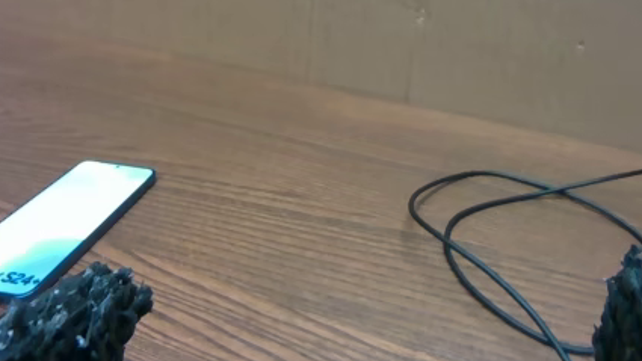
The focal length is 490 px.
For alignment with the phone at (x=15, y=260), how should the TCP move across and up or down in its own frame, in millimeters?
In the gripper's own frame, pointing the fingers straight at the phone at (x=15, y=260) calls for a shift of 247 mm to the left and 161 mm down.
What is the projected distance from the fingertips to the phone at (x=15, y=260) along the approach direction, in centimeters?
The approach depth from the fingertips to the phone at (x=15, y=260) is about 18.9 cm.
